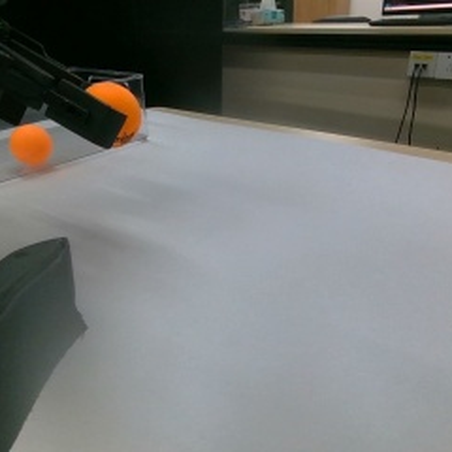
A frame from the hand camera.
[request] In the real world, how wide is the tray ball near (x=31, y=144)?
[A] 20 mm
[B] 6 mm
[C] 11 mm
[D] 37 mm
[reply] D
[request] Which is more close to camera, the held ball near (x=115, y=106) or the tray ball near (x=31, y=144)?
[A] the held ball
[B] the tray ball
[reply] A
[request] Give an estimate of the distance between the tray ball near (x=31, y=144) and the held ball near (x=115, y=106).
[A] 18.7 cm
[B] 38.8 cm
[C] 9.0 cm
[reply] A
